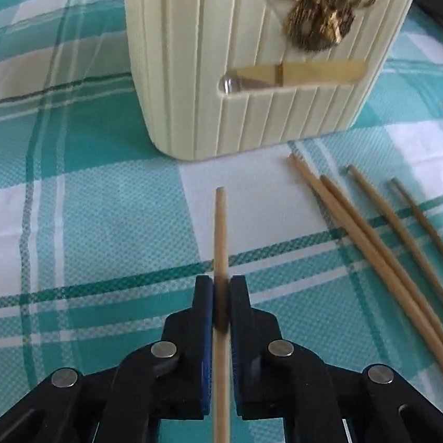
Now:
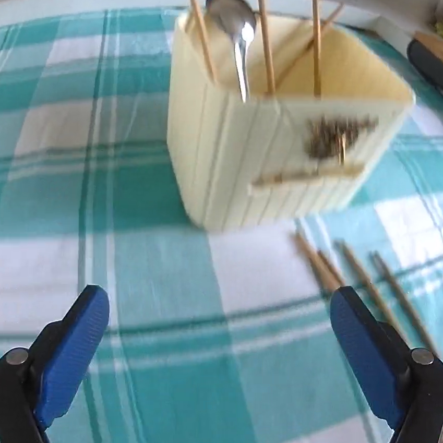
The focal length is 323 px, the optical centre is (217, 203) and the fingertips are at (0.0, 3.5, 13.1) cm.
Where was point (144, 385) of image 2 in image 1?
[95, 360]
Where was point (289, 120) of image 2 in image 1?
out of view
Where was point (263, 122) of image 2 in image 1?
out of view
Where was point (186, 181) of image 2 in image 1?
[144, 98]
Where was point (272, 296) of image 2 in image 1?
[263, 237]
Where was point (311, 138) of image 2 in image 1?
[289, 14]
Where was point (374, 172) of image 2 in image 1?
[380, 89]
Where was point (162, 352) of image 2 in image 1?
[118, 317]
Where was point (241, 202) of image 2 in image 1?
[212, 112]
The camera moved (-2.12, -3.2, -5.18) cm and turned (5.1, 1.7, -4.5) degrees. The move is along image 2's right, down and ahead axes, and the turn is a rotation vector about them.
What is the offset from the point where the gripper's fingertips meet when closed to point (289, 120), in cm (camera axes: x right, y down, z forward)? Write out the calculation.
Same point in image 1: out of view, so can't triangulate
Depth: about 16.8 cm
Right of the camera: about 3.9 cm
Down from the camera: about -4.5 cm
Offset = (right, down, depth) - fingertips = (3.9, -4.5, 16.8) - (0.0, 3.5, 13.1) = (3.9, -8.0, 3.7) cm
Is that point where the fingertips would close? no
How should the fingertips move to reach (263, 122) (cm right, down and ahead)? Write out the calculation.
Same point in image 1: out of view, so can't triangulate
Depth: about 16.5 cm
Right of the camera = (x - centre x) * depth / focal length = (263 - 217) * 16.5 / 323 = 2.3 cm
Down from the camera = (y - centre y) * depth / focal length = (122 - 203) * 16.5 / 323 = -4.1 cm
Offset = (right, down, depth) - fingertips = (2.3, -4.1, 16.5) - (0.0, 3.5, 13.1) = (2.3, -7.6, 3.4) cm
Is that point where the fingertips would close? no
